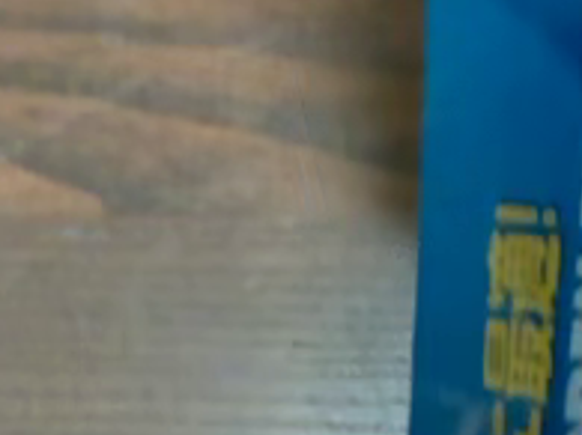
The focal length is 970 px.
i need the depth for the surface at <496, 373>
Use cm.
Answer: 6.7 cm
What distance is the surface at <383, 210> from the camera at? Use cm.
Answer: 17.6 cm
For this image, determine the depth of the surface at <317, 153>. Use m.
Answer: 0.178 m
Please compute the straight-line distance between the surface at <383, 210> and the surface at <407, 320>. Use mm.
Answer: 21 mm
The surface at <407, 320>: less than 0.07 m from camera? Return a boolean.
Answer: false
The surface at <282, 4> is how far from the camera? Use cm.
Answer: 17.7 cm
